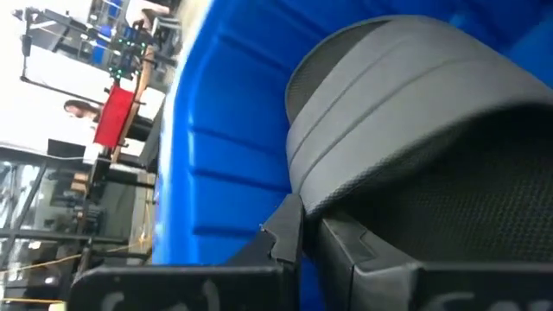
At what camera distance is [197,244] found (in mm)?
125

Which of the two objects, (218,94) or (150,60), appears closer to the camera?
(218,94)

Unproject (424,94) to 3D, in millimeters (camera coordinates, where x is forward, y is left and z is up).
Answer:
(87, -46, 20)

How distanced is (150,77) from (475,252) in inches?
126.23

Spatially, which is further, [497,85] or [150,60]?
[150,60]

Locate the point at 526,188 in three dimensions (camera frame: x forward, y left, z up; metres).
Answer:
(0.104, -0.093, -0.011)

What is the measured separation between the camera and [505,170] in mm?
109

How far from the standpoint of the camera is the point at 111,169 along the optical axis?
4.096 m

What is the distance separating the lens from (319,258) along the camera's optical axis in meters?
0.084

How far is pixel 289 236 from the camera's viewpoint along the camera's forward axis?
71 millimetres

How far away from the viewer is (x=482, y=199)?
112 millimetres

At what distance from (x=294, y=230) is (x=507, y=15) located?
0.199 metres

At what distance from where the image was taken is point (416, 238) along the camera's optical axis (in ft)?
0.394

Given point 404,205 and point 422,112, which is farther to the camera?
point 404,205

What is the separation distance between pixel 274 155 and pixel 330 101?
7.8 centimetres

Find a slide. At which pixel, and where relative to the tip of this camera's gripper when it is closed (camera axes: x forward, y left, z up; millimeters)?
(406, 112), offset (-22, -30, 33)

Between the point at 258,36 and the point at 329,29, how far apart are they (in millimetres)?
41

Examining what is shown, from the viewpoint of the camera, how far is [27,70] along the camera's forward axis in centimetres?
321.9
